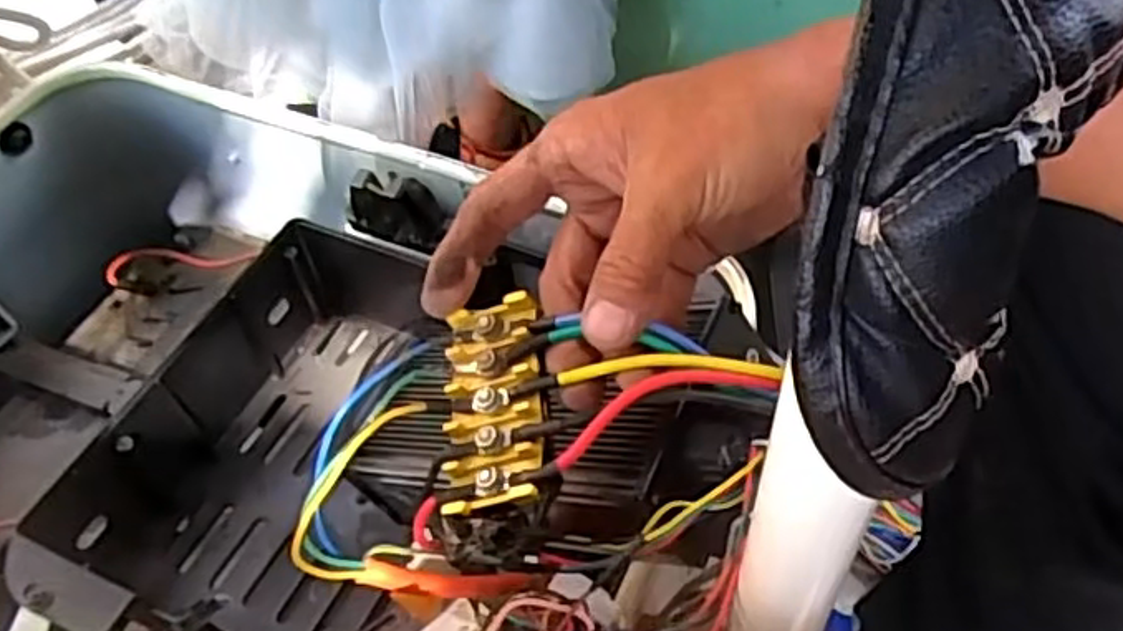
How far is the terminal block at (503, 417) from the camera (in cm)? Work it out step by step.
Edge pixels: (506, 295), (495, 509)
Real size ≈ 8.0 cm
Size in pixels = sqrt((506 - 495)^2 + (509 - 295)^2) = 214 px
Focal length ≈ 980 px
Distance = focal length * real size / size in pixels = 980 * 8.0 / 214 = 36.6 cm
